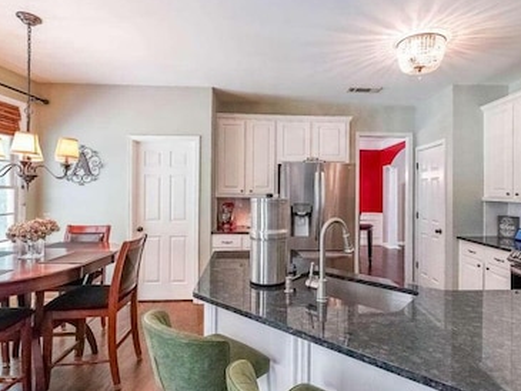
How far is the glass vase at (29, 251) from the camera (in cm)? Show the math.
Edges: (14, 250), (45, 250)
Physical size ≈ 22.6 cm
Apparent size = 45 − 14 = 31 px
Focal length ≈ 360 px
Depth = focal length × physical size ÷ apparent size = 360 × 22.6 ÷ 31 = 262.5 cm
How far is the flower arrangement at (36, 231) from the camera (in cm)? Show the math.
Edges: (6, 234), (59, 227)
Physical size ≈ 39.3 cm
Apparent size = √((59 − 6)² + (234 − 227)²) = 53 px
Depth = focal length × physical size ÷ apparent size = 360 × 39.3 ÷ 53 = 266.9 cm
